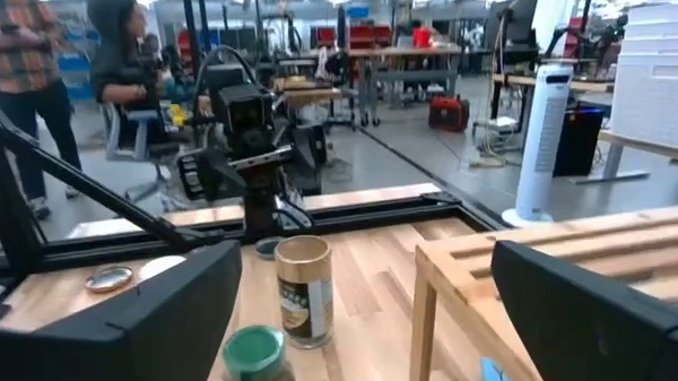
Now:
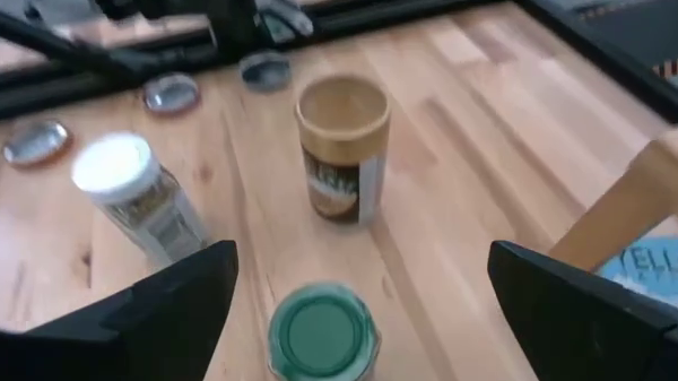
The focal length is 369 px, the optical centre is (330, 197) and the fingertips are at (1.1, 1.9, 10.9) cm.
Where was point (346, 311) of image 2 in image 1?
[268, 336]
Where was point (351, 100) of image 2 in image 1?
[311, 248]
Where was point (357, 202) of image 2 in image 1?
[309, 317]
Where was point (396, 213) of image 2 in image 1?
[343, 339]
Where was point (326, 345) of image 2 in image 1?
[253, 349]
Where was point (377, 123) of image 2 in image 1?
[319, 257]
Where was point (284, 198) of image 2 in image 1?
[265, 324]
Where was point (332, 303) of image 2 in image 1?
[264, 332]
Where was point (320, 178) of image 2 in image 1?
[285, 295]
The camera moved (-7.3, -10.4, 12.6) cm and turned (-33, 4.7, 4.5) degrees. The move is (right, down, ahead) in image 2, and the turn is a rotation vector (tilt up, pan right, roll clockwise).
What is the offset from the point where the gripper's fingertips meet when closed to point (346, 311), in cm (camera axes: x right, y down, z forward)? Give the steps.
In image 1: (268, 336)
Lens distortion: small
With the camera's turn undone = (268, 336) rotated by (33, -4.7, -4.5) degrees = (242, 122)
Shift in y = 122 - 311 = -189 px
Pixels from centre = 122 - 197 = -75 px
Depth = (focal length * move down - pixels from centre * move ahead) / shift = (369 * (-10.4) - (-75) * 12.6) / (-189) = (-3837.6 - (-945)) / (-189) = -2892.6 / (-189) = 15.3 cm
Right of the camera = (x - centre x) * depth / focal length = (346 - 330) * 15.3 / 369 = 0.7 cm
Down from the camera = (y - centre y) * depth / focal length = (311 - 197) * 15.3 / 369 = 4.7 cm
Offset = (right, down, depth) - fingertips = (0.7, 4.7, 15.3) - (1.1, 1.9, 10.9) = (-0.4, 2.8, 4.4) cm
Between the fingers? no
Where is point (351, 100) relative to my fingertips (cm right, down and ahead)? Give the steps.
In image 1: (311, 248)
Lens distortion: small
With the camera's turn undone = (311, 248) rotated by (33, -4.7, -4.5) degrees = (272, 26)
Shift in x = 272 - 351 = -79 px
Pixels from centre = 272 - 330 = -58 px
Depth = (focal length * move right - pixels from centre * move ahead) / shift = (369 * (-7.3) - (-58) * 12.6) / (-79) = (-2693.7 - (-730.8)) / (-79) = -1962.9 / (-79) = 24.8 cm
Right of the camera = (x - centre x) * depth / focal length = (351 - 330) * 24.8 / 369 = 1.4 cm
Down from the camera = (y - centre y) * depth / focal length = (100 - 197) * 24.8 / 369 = -6.5 cm
Offset = (right, down, depth) - fingertips = (1.4, -6.5, 24.8) - (1.1, 1.9, 10.9) = (0.3, -8.4, 13.9) cm
Between the fingers? no
